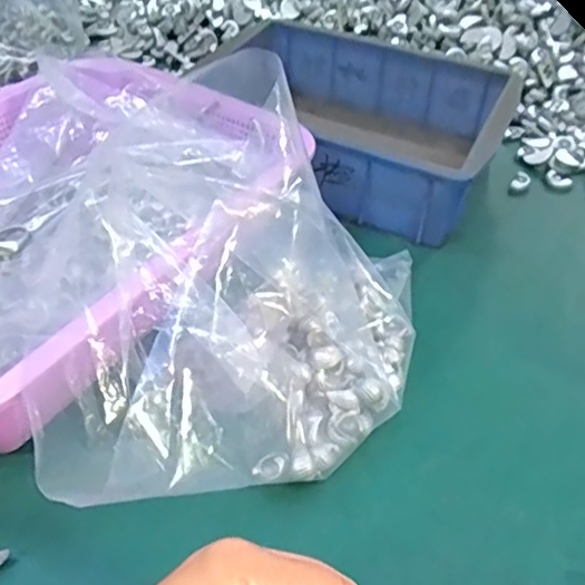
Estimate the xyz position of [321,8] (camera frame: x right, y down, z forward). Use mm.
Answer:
(30, -295, 670)

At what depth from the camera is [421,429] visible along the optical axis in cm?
36.2

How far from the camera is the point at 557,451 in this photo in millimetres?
362

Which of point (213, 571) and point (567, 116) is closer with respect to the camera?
point (213, 571)

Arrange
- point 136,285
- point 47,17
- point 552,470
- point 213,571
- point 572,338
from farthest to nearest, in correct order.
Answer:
1. point 47,17
2. point 572,338
3. point 552,470
4. point 136,285
5. point 213,571

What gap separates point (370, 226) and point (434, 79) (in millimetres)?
165

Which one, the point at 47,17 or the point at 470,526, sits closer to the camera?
the point at 470,526

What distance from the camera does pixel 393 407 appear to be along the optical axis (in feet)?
1.200

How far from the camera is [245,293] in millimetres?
358

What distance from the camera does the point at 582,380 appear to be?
0.404 meters

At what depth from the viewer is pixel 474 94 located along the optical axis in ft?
1.823

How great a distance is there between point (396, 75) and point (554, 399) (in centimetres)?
32.0

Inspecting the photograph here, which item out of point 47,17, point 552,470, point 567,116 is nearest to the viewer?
point 552,470

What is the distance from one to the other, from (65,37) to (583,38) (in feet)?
1.613

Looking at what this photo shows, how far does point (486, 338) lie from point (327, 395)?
0.128 metres

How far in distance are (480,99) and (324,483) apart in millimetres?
372

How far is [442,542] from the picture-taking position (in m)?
0.316

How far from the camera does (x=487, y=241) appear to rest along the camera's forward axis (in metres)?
0.493

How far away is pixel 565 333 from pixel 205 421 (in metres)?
0.279

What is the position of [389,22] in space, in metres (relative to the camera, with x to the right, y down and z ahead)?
(0.097, -0.271, 0.650)

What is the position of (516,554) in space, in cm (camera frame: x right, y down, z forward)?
(10.9, 12.7, 31.3)

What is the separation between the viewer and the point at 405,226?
1.574 ft

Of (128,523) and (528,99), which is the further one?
(528,99)
